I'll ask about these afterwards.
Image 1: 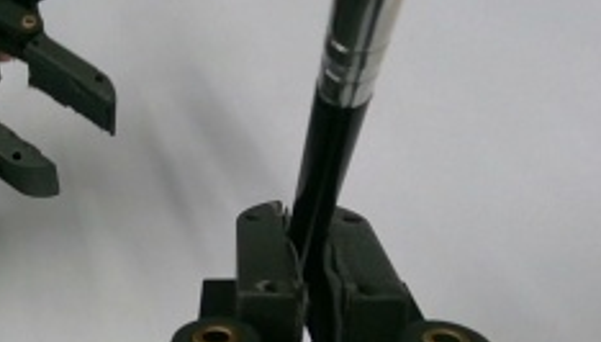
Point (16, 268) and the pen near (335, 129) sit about 279 mm from each other.
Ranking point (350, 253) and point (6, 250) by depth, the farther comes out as point (6, 250).
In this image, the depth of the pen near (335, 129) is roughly 76 mm.
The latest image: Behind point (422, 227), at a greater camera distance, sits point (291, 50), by 97 mm.
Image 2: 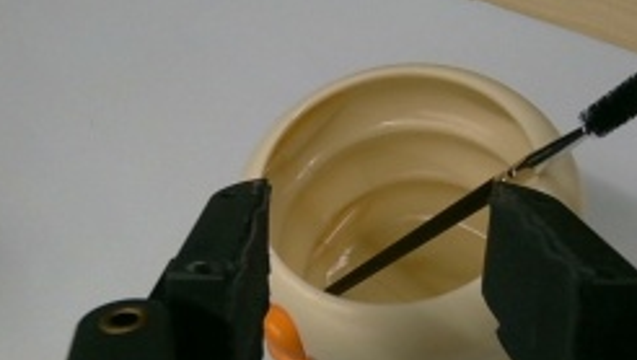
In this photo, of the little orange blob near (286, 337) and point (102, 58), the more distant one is point (102, 58).
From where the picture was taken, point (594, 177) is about 253 mm away.
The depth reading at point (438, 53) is 313 mm.
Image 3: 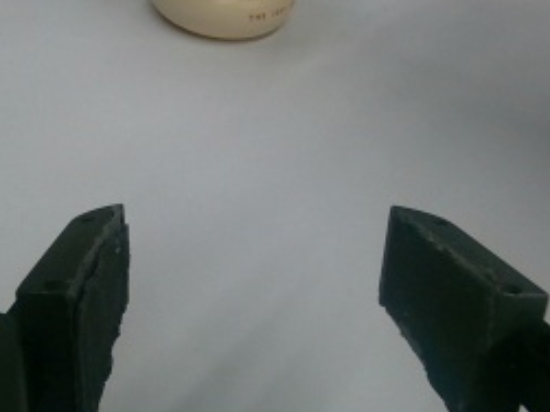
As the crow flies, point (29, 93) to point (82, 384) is 226 mm.
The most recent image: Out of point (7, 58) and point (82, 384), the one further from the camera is point (7, 58).
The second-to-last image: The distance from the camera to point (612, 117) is 149 mm.
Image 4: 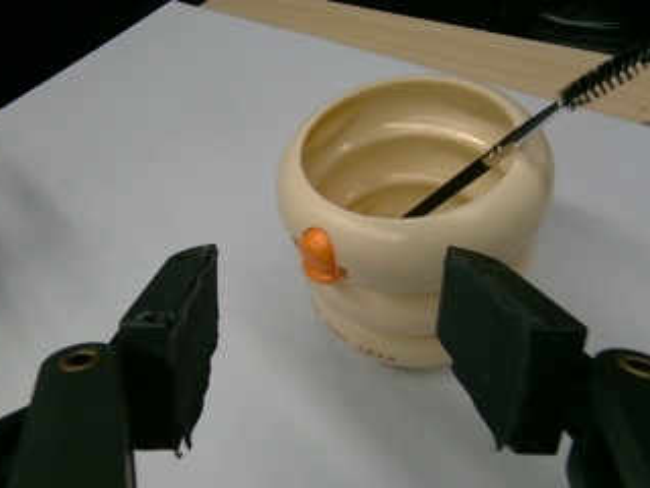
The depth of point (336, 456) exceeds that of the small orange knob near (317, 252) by 42 mm.
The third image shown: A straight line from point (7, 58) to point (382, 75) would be 237 mm long.
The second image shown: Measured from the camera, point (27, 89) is 396 mm away.
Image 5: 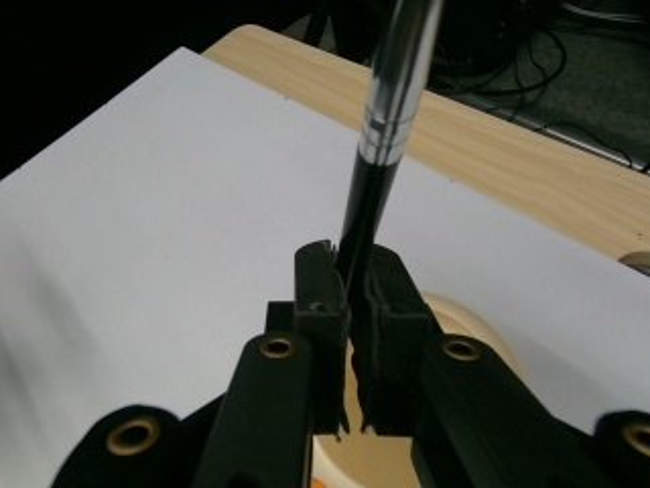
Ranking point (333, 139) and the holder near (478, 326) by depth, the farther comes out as point (333, 139).
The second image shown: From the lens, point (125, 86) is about 368 mm away.
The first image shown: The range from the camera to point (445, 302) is 226 mm.
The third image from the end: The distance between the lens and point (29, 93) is 248 mm.
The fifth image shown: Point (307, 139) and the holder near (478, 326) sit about 270 mm from each other.
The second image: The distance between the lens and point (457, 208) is 177 mm.
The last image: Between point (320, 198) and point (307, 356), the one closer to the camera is point (307, 356).
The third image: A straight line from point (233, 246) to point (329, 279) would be 45 mm long.
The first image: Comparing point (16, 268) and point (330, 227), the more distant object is point (16, 268).
